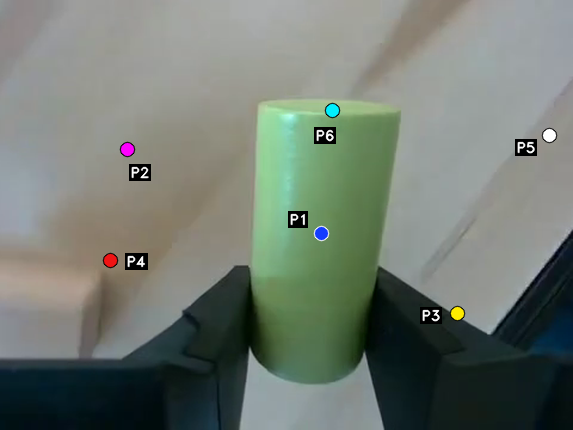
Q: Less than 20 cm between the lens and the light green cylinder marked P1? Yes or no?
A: yes
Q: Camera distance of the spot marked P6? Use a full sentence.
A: The z-distance from the camera to the spot marked P6 is 7.5 cm.
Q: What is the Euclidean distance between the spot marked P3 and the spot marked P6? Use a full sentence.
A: A straight line from the spot marked P3 to the spot marked P6 would be 14.3 cm long.
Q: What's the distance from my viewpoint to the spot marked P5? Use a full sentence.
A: The photo places the spot marked P5 at a depth of 17.4 cm.
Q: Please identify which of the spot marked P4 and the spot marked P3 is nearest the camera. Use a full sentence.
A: Weighing the spot marked P4 against the spot marked P3 for camera distance, the nearer is the spot marked P4.
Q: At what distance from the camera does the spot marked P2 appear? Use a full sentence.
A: Looking through the camera, the spot marked P2 is about 13.5 cm away.
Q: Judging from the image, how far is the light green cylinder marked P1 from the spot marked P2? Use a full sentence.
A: The vector from the light green cylinder marked P1 to the spot marked P2 has a length of 9.0 cm.
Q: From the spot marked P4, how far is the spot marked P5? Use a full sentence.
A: The distance of the spot marked P4 from the spot marked P5 is about 19.1 cm.
